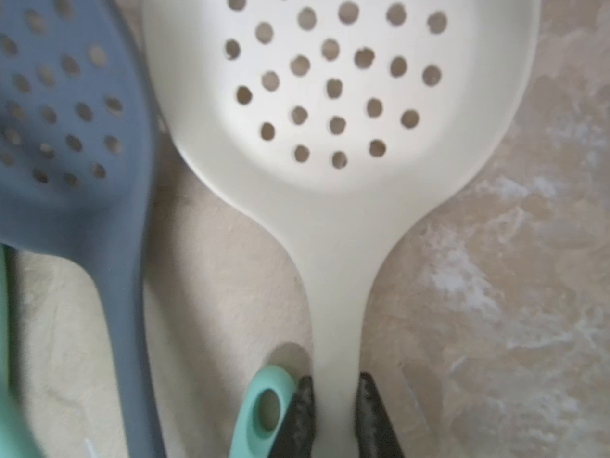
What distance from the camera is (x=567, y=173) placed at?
0.10 metres

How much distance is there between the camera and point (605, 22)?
0.10 meters

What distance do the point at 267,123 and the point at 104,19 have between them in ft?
0.15

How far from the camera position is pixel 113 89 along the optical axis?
9.2 cm

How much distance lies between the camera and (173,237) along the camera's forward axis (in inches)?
4.77

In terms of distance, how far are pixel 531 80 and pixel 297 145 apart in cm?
8.0

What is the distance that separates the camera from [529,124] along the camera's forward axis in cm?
9.9

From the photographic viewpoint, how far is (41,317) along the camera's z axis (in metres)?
0.13

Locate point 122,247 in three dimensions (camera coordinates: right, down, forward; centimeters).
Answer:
(-5.5, 0.5, 10.5)

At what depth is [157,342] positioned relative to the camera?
4.82 inches

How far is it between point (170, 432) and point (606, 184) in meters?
0.17

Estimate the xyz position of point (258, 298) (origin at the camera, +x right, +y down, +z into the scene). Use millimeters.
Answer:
(-15, 22, 115)

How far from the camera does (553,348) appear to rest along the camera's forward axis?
96 mm

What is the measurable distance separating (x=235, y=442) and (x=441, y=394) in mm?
66

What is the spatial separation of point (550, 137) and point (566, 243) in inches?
1.28

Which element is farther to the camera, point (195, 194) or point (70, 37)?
point (195, 194)

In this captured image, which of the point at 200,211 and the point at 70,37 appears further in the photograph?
the point at 200,211

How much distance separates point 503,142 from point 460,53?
0.03 meters

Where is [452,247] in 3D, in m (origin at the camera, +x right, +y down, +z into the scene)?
(0.049, 0.006, 0.103)

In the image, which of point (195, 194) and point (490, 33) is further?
point (195, 194)

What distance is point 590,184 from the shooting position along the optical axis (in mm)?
95
